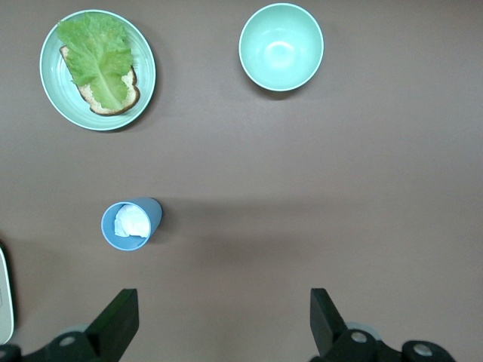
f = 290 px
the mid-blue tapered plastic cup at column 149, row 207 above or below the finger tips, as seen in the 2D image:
above
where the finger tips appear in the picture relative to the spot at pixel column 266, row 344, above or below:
above
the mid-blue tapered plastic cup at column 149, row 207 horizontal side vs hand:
left
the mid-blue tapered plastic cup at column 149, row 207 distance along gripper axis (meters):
0.331
